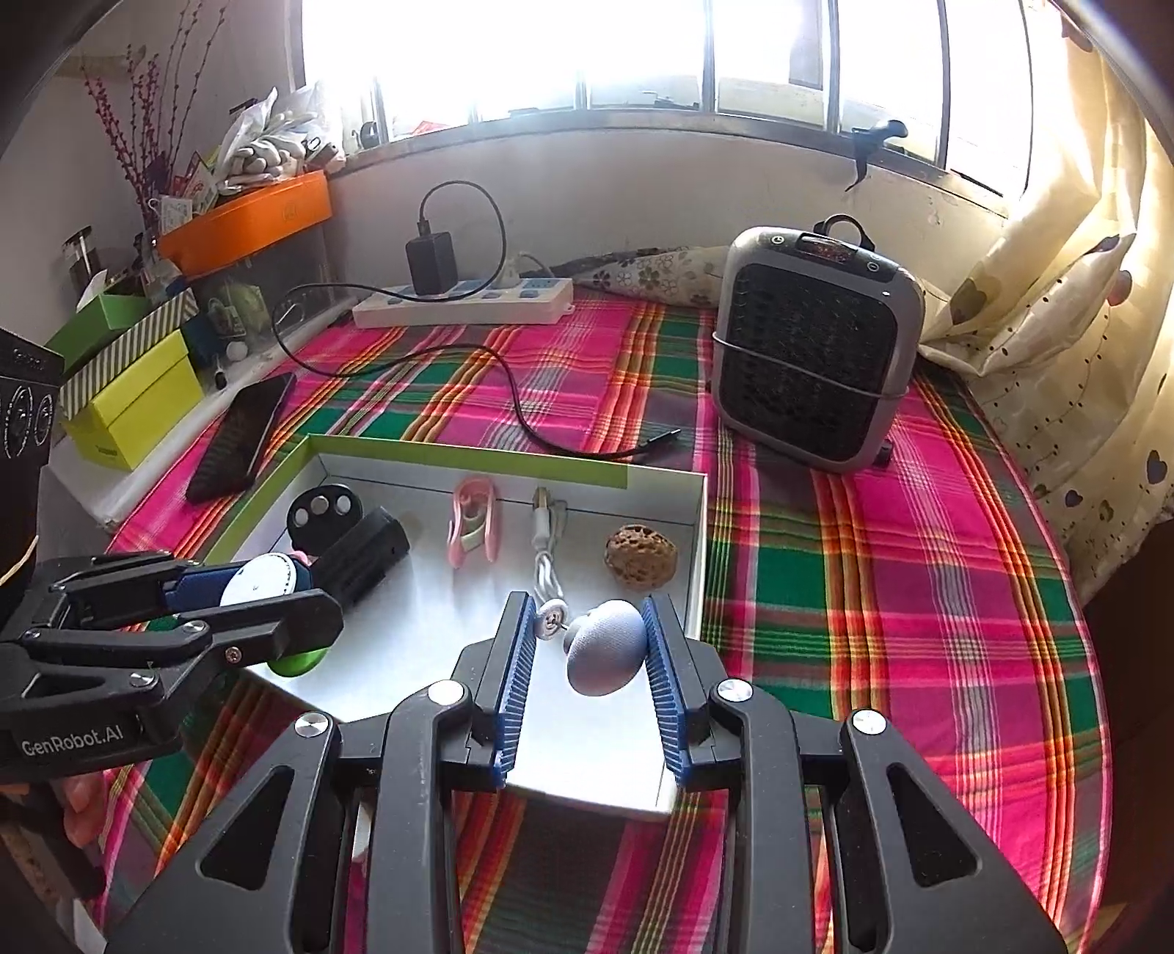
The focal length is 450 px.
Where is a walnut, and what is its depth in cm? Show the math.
Pixel: (642, 558)
Edge pixels: (616, 532), (666, 582)
Size in the image = √((666 − 616)² + (582 − 532)²) = 71 px
Real size ≈ 3.1 cm
Distance from the camera = focal length × real size / size in the image = 450 × 3.1 / 71 = 19.6 cm
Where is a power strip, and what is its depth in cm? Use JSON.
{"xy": [540, 299], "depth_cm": 40.5}
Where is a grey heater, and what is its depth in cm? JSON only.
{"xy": [817, 332], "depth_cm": 20.2}
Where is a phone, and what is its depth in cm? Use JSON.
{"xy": [226, 468], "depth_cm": 27.4}
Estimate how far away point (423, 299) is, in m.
0.422
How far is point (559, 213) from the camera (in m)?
0.453
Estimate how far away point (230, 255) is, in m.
0.354
